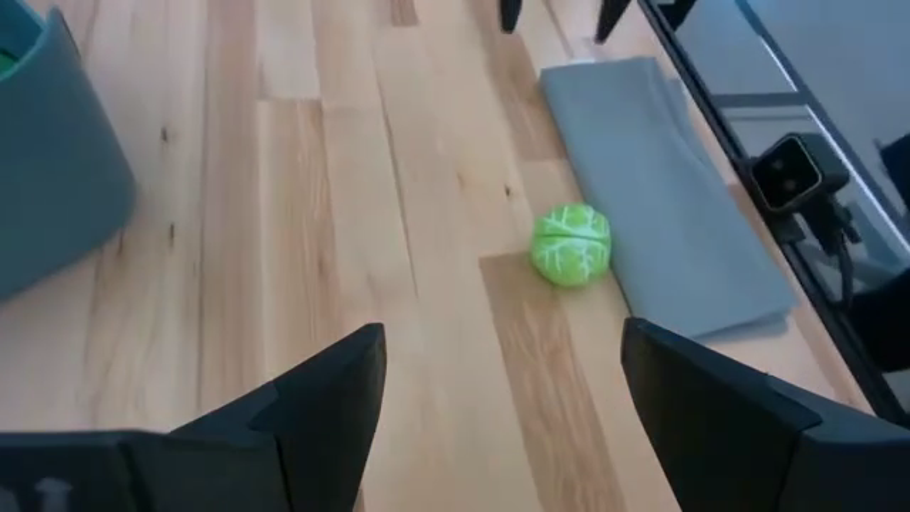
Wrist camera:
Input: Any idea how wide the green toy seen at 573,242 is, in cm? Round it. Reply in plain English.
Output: It measures about 5 centimetres.
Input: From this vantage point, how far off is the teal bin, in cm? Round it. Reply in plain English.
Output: Estimated at 22 centimetres.
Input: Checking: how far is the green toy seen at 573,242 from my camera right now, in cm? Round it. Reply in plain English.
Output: About 27 centimetres.
